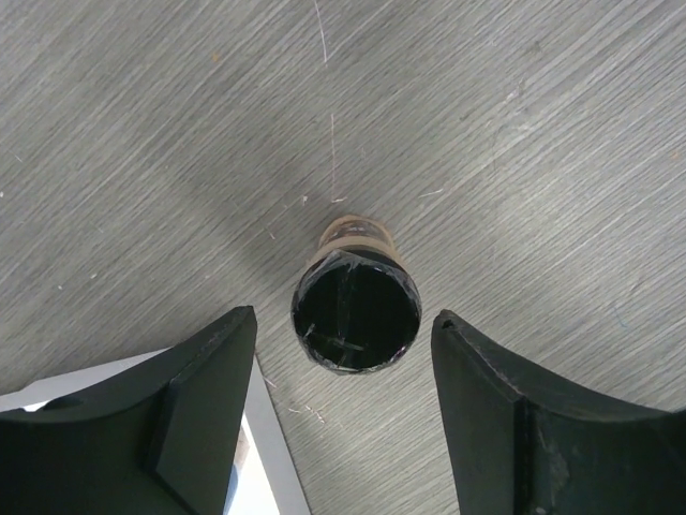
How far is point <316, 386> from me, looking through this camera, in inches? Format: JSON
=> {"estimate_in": 10.5}
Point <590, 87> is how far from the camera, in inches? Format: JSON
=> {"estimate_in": 8.8}
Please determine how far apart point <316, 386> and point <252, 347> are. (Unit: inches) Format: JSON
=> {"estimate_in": 5.0}
